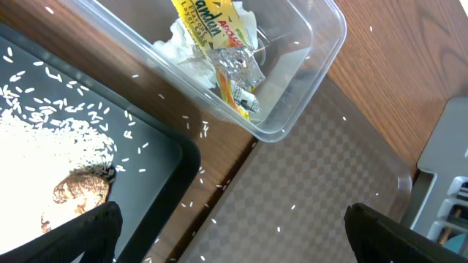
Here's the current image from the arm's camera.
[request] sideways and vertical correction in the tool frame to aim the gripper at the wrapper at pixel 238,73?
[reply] Right 0.002m; up 0.021m.
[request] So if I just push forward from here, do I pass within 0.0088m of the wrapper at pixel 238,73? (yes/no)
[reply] No.
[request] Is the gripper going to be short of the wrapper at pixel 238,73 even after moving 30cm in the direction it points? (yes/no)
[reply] No.
